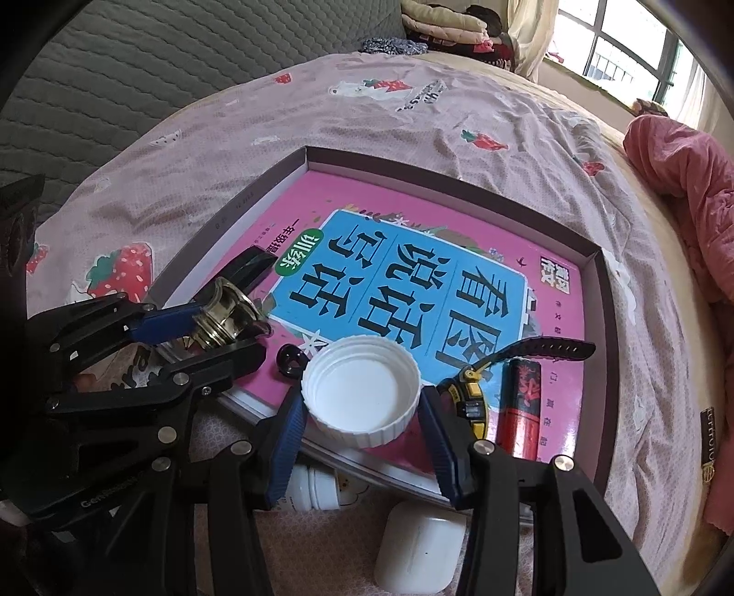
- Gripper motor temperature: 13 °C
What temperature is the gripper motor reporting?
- The gripper motor is reporting 13 °C.
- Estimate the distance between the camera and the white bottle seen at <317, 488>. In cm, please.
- 11.5 centimeters.
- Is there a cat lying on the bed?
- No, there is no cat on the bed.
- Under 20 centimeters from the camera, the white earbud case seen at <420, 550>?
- Yes.
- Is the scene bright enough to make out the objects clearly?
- Yes, daylight lights the room well enough to see the objects clearly.
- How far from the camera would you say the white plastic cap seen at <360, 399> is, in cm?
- 11.6 centimeters.
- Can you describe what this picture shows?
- A black gripper holds a round white cap above a shallow tray on a bed, with a pink and blue Chinese book, watches and a red cylinder in the tray.
